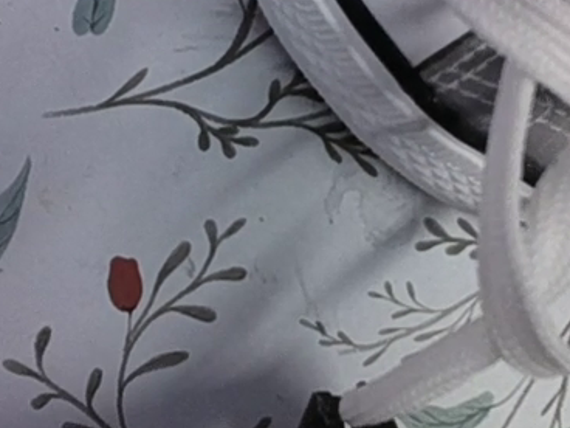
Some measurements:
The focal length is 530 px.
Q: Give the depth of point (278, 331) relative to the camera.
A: Maybe 4.4 in.
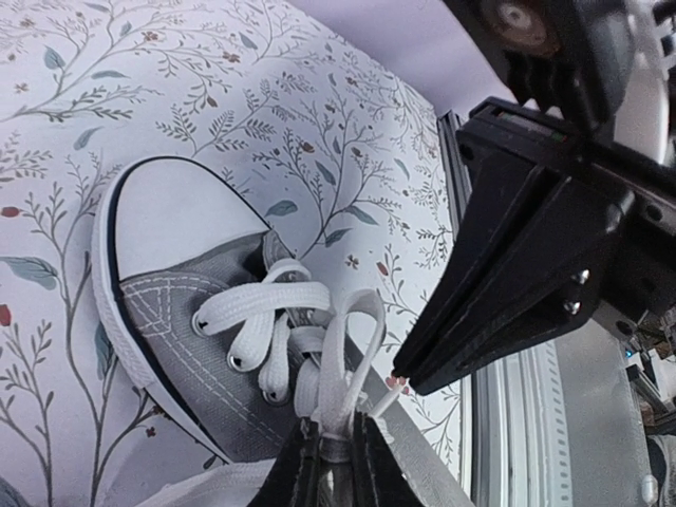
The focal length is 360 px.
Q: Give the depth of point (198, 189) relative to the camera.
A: Maybe 5.3 in.
